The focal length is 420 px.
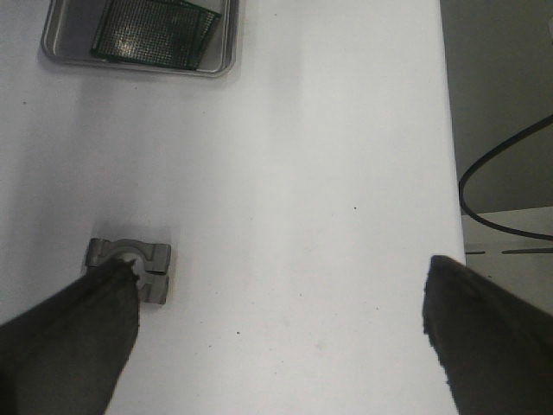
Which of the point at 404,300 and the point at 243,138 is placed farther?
the point at 243,138

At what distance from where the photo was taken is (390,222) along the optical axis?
31.4cm

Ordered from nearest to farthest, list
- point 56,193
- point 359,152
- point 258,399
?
point 258,399 → point 56,193 → point 359,152

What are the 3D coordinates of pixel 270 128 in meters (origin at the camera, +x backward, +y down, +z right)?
(-0.327, -0.046, -0.006)

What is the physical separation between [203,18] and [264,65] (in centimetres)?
6.3

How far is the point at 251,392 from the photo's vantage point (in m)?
0.274

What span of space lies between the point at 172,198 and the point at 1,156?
0.401 ft

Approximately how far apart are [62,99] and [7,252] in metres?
0.115

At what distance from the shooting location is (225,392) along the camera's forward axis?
273 millimetres

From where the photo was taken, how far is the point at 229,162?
1.037 ft

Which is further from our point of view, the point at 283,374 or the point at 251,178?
the point at 251,178

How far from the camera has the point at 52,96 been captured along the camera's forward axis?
0.317 m

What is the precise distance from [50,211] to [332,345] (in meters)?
0.213

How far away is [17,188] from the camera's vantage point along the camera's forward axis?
0.969 ft

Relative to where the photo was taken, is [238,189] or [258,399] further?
[238,189]

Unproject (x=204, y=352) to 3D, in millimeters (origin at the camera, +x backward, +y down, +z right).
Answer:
(-278, 107, -48)

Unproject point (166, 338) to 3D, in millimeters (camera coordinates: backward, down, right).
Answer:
(-278, 98, -72)

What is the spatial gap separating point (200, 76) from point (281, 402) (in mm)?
240

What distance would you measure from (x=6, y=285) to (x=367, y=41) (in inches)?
12.74

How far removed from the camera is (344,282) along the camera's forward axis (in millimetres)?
299

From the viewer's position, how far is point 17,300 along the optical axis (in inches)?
10.85

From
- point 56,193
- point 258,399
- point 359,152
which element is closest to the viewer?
point 258,399

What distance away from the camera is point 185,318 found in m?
0.283
